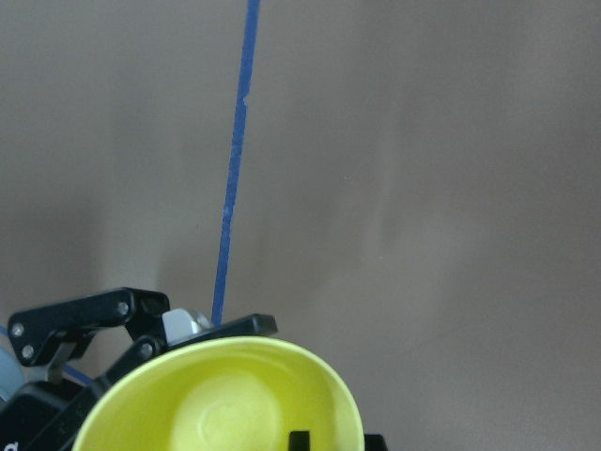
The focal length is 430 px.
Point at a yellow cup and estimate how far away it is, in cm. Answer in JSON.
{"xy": [237, 394], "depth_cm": 18.1}
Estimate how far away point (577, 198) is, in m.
0.229
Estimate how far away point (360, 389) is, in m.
0.310
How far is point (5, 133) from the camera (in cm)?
46.1
